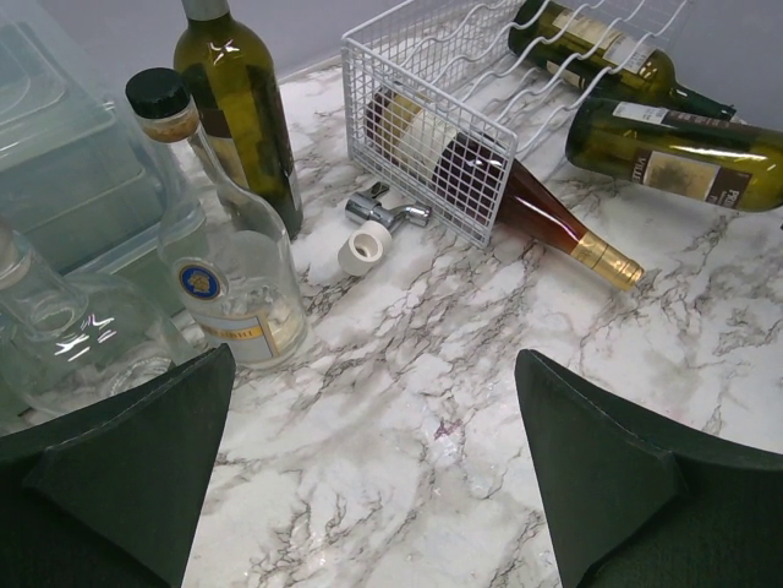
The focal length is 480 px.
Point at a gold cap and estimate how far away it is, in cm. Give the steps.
Position in the image: (593, 251)
Endpoints: (578, 241), (637, 282)
Apparent size = sqrt((637 - 578)^2 + (282 - 241)^2) = 72 px
Actual size ≈ 6.4 cm
Distance from the camera = focal length * actual size / apparent size = 480 * 6.4 / 72 = 42.7 cm
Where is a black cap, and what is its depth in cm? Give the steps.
Position in the image: (155, 92)
Endpoints: (131, 106), (181, 81)
Apparent size = sqrt((181 - 131)^2 + (106 - 81)^2) = 56 px
Actual size ≈ 2.7 cm
Distance from the camera = focal length * actual size / apparent size = 480 * 2.7 / 56 = 23.1 cm
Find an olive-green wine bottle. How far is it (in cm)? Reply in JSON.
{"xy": [222, 60], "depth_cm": 34.0}
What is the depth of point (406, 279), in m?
0.48
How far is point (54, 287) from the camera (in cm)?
24.9
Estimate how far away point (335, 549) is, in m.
0.35
